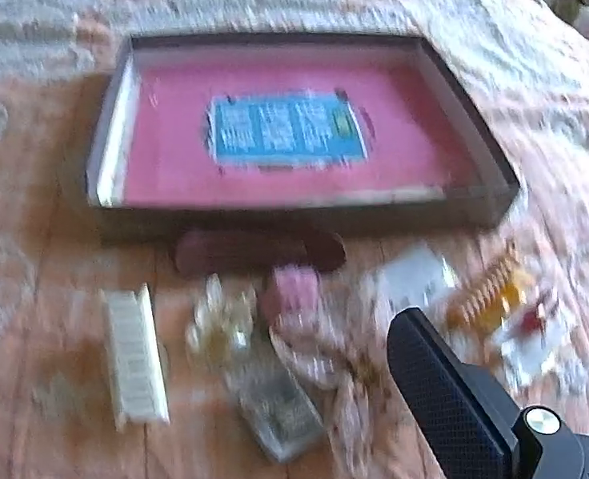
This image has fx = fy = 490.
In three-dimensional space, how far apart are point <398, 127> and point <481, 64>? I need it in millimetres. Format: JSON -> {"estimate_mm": 191}
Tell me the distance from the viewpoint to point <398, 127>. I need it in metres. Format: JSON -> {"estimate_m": 0.418}
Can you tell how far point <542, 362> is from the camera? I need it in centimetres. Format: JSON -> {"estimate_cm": 27.8}
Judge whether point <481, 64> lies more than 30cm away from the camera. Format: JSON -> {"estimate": true}
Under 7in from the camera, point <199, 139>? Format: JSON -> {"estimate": false}
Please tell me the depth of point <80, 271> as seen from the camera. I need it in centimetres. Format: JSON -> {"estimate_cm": 29.5}
